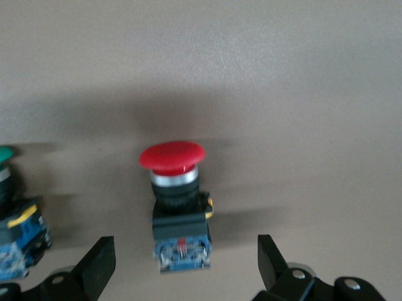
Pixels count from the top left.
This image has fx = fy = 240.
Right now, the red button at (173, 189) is 0.040 m from the gripper tips.
